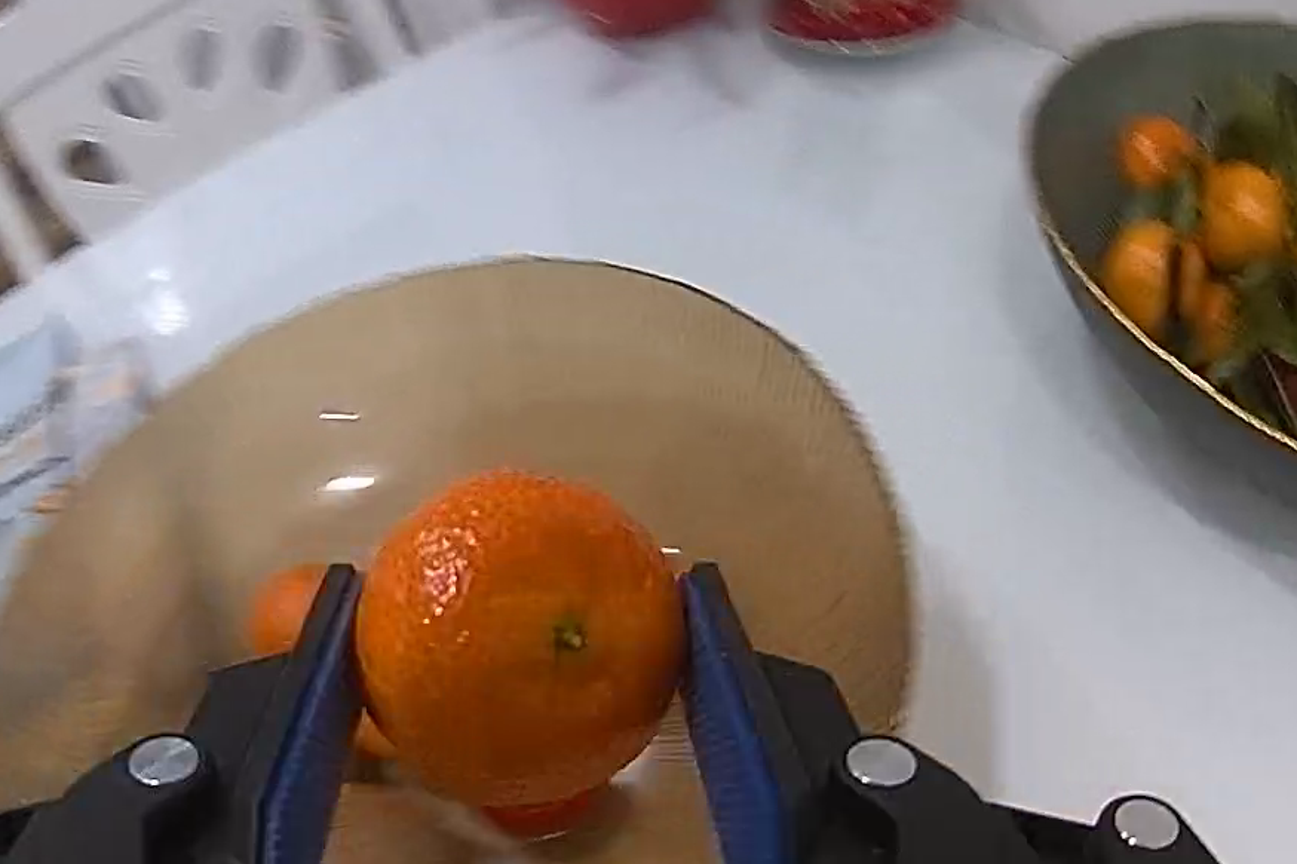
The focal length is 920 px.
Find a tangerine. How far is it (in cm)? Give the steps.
Pixel: (520, 612)
Edge pixels: (380, 721), (663, 554)
Size in the image = √((663 − 380)² + (721 − 554)²) = 329 px
Physical size ≈ 3.9 cm
Depth = focal length × physical size ÷ size in the image = 920 × 3.9 ÷ 329 = 10.9 cm
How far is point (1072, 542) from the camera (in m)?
0.248
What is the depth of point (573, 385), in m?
0.305
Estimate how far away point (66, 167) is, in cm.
66.5
